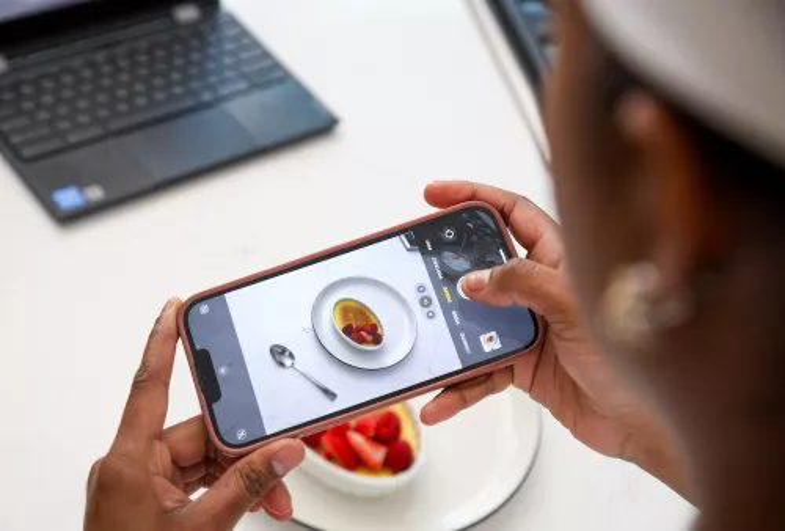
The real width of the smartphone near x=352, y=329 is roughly 6.9 cm.
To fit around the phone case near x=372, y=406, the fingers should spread 6.9 cm.
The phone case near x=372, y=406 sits 66.8 cm from the camera.
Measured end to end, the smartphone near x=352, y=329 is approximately 14.8 cm.
